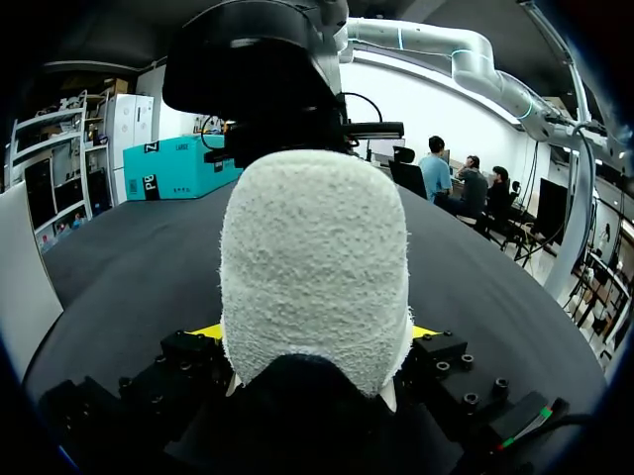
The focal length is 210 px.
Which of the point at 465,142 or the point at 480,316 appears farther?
the point at 465,142

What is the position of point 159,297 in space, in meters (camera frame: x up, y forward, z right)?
(-0.050, 0.149, -0.142)

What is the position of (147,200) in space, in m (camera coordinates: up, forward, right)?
(0.116, 0.429, -0.461)

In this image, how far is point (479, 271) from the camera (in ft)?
0.781

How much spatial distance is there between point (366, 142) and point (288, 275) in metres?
3.327

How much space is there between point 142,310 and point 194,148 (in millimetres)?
396

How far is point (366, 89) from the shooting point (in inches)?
101.34

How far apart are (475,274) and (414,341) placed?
24.3cm

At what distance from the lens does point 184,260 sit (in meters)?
0.208

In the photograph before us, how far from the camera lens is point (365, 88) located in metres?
2.568

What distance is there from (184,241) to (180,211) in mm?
158

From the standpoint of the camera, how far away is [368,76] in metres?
2.475

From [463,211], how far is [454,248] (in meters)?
2.464

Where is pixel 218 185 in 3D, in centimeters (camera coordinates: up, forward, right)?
(16.5, 54.2, -27.9)

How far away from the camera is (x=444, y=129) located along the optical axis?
275.1cm

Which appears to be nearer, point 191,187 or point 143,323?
point 143,323

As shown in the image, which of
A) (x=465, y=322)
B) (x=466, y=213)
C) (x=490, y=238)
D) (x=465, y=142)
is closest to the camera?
(x=465, y=322)

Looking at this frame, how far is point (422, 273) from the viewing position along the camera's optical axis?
228 mm

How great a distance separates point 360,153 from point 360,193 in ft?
10.673

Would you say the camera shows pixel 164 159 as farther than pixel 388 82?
No

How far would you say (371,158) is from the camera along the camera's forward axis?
281.7 cm

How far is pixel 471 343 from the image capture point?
127 mm

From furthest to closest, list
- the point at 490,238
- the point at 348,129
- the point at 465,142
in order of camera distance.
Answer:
1. the point at 465,142
2. the point at 490,238
3. the point at 348,129
